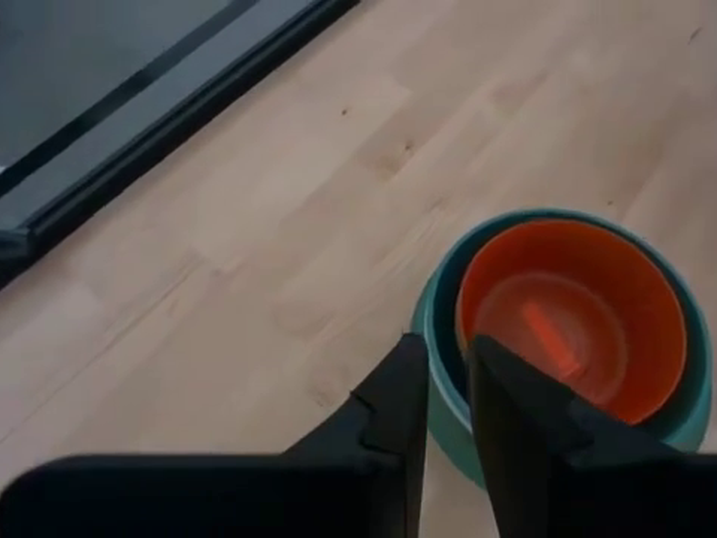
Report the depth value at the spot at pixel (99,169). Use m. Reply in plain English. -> 0.416 meters from the camera.
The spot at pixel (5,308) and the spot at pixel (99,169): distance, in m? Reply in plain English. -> That's roughly 0.127 meters.
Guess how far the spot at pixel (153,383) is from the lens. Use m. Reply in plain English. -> 0.353 meters or so.
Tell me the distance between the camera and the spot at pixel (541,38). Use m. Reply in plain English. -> The camera is 0.475 meters from the spot at pixel (541,38).
